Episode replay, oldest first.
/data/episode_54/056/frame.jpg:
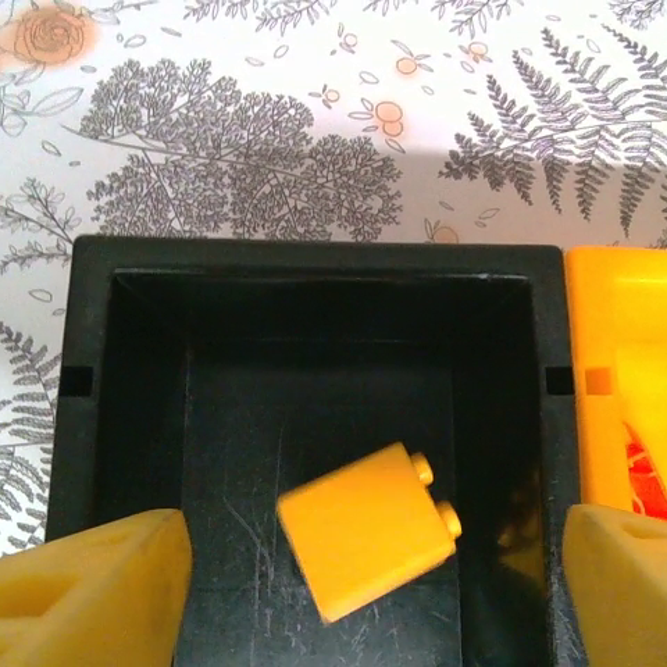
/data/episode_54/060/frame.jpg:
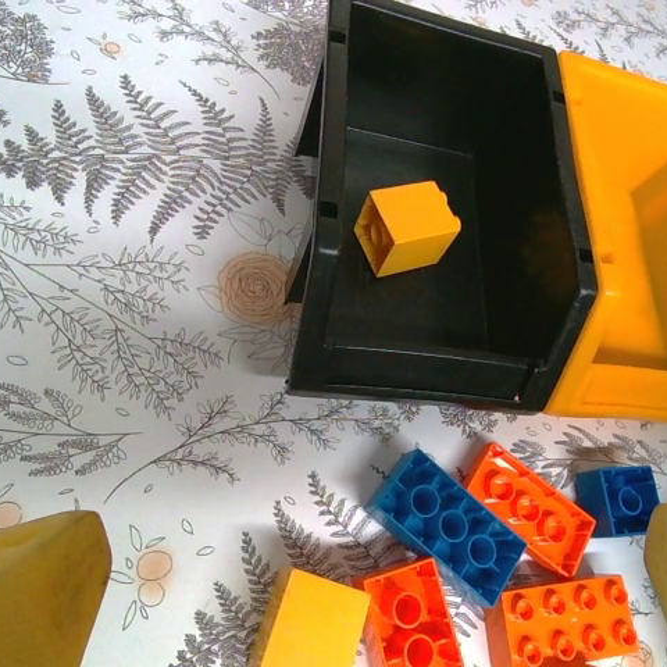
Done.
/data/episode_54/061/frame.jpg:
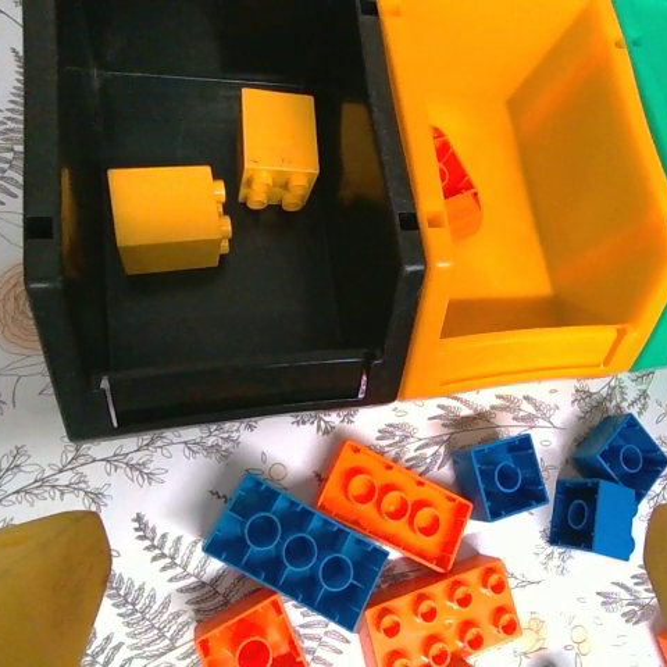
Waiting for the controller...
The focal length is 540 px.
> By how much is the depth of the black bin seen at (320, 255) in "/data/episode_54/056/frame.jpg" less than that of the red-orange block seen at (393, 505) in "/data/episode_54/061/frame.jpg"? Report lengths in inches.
4.0 inches
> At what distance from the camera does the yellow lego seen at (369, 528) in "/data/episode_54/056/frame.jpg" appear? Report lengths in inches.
6.3 inches
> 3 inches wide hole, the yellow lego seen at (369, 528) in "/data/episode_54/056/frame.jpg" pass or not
Yes
